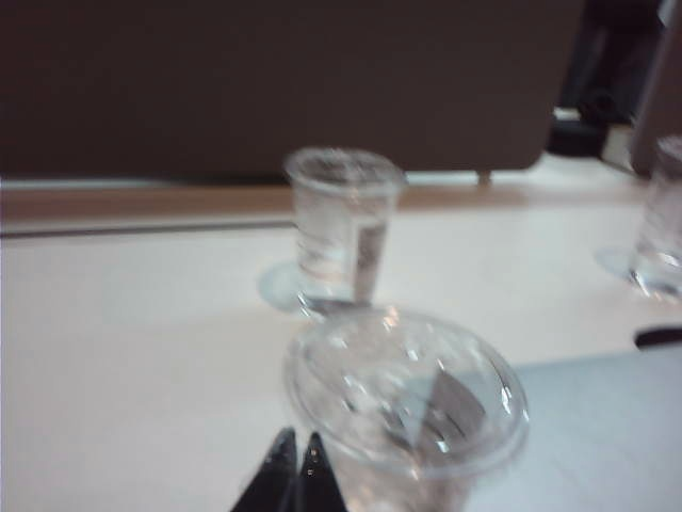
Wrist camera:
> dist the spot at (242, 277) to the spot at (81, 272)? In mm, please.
144 millimeters
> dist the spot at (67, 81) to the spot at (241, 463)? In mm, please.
484 millimeters
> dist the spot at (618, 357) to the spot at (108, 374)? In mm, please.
373 millimeters
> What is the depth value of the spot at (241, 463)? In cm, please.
28.3 centimeters
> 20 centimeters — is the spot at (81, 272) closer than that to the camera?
nope
